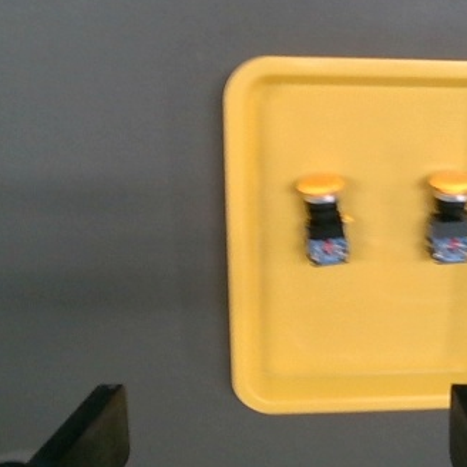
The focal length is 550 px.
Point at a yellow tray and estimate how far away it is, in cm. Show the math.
Location: (382, 117)
Endpoints: (383, 59), (383, 410)
Size in pixels = 410 − 59 = 351 px
Real size ≈ 33.8 cm
Distance from the camera = focal length × real size ÷ size in pixels = 550 × 33.8 ÷ 351 = 53.0 cm
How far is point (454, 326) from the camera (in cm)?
55.3
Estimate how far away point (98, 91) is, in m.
0.47
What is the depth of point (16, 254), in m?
0.50
